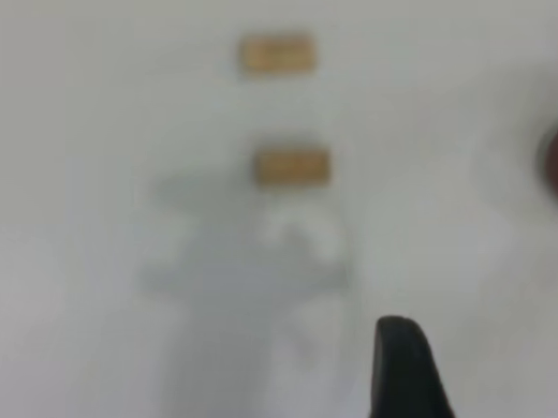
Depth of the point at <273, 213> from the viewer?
55.8 cm

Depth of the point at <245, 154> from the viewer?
55.9 cm

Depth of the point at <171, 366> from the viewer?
55.4 cm

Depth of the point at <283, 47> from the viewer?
55.0 cm

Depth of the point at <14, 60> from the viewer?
55.9 cm

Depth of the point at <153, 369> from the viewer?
55.4 cm

